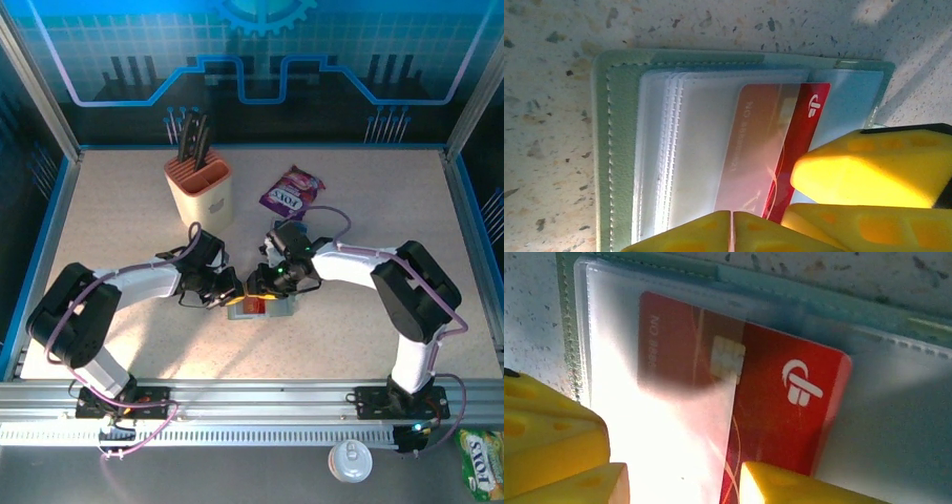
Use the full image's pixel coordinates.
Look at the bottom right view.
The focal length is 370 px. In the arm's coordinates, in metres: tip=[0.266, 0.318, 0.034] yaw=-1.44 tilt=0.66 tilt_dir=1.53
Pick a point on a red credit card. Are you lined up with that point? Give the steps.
Red credit card: at (791, 387)
Where the gripper would land if it went straight down: (715, 452)
Gap right in the picture: about 0.020 m
Gap up in the picture: about 0.027 m
Picture right, in the arm's axes = (cos(yaw), sin(yaw)) = (cos(-1.44), sin(-1.44)) = (0.130, -0.991)
Picture up, in the arm's axes = (-sin(yaw), cos(yaw)) = (0.991, 0.130)
Move = gap right * picture right + gap up * picture up = 0.020 * (0.130, -0.991) + 0.027 * (0.991, 0.130) = (0.029, -0.016) m
New position = tip + move = (0.266, 0.318) + (0.029, -0.016) = (0.295, 0.302) m
Distance to move = sqrt(0.029^2 + (-0.016)^2) = 0.033 m
Lined up (within 0.02 m)? 0.033 >= 0.02, so no
